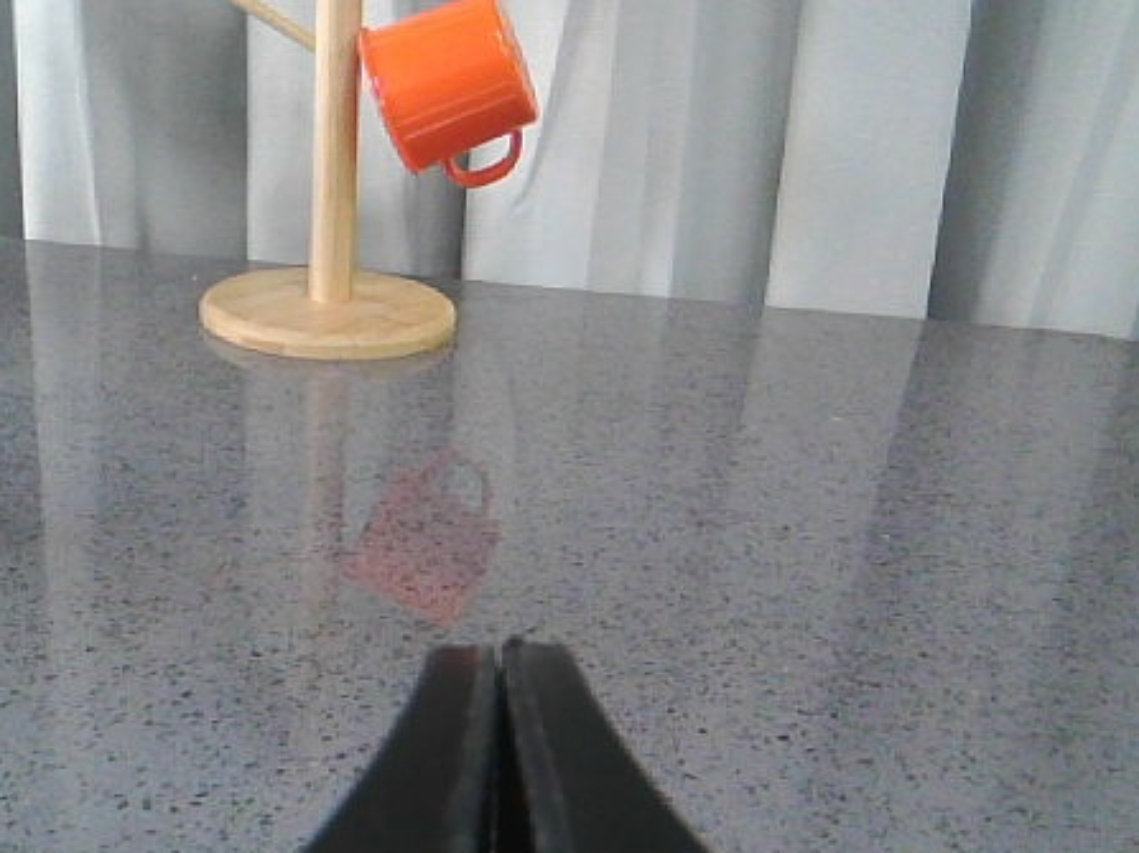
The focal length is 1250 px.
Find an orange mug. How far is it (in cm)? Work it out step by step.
Position in the image: (447, 82)
Edge pixels: (384, 119), (527, 73)
Size in pixels = √((527 − 384)² + (119 − 73)²) = 150 px
Physical size ≈ 7.0 cm
Depth = focal length × physical size / size in pixels = 1250 × 7.0 / 150 = 58.3 cm
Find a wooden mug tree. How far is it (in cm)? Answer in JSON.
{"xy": [329, 311], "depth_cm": 63.5}
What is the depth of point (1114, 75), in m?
0.686
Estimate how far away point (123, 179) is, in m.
0.769
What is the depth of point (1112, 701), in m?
0.368
